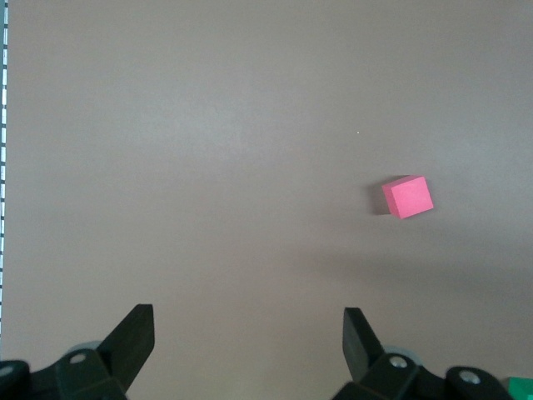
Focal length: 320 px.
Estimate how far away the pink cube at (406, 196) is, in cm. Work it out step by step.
Physical span: about 6.9 cm
Edges: (388, 203), (427, 190)
Apparent span = sqrt((427 - 388)^2 + (203 - 190)^2) = 41 px
Distance = focal length * physical span / apparent span = 320 * 6.9 / 41 = 53.9 cm
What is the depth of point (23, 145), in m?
0.674
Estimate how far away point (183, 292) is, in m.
0.681
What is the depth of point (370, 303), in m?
0.648
